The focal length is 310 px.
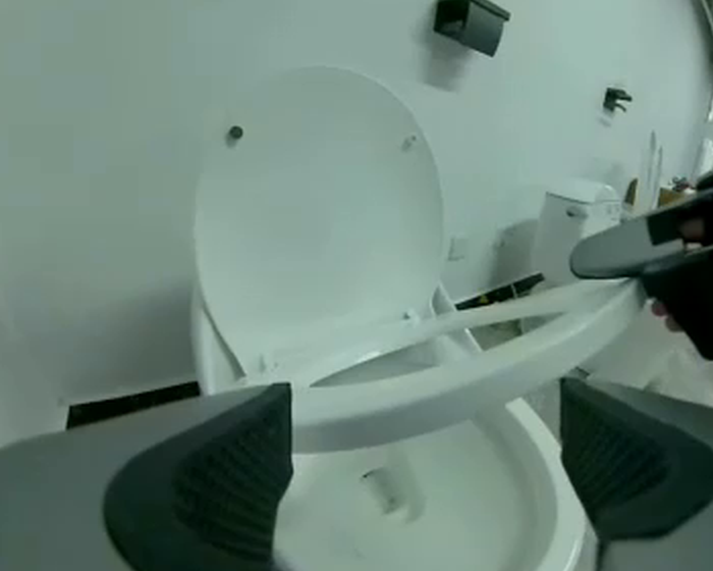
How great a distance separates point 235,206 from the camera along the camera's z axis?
35.8cm

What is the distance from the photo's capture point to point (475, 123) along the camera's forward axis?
788 mm

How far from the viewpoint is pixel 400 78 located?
633 millimetres

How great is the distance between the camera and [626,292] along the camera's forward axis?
12.8 centimetres

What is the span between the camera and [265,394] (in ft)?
0.283

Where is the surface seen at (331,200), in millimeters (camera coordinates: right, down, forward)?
(-37, -114, 412)

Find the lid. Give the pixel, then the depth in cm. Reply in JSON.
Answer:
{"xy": [320, 227], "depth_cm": 41.8}

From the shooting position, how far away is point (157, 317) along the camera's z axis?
69.7 centimetres

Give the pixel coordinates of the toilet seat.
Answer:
(451, 366)

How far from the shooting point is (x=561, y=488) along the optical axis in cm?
28.9

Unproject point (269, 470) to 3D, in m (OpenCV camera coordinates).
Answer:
(-0.024, 0.049, 0.079)

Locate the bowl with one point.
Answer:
(412,553)

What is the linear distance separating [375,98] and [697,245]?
0.407 meters

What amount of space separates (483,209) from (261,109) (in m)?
0.868

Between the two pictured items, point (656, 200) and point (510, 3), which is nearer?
point (510, 3)

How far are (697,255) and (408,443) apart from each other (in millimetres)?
529

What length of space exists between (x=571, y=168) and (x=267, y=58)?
1349mm

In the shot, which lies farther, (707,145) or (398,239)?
(707,145)

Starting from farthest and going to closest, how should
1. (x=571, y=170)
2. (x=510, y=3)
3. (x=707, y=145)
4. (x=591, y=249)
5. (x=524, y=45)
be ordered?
(x=707, y=145)
(x=571, y=170)
(x=524, y=45)
(x=510, y=3)
(x=591, y=249)

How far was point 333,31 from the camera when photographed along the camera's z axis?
0.522 m
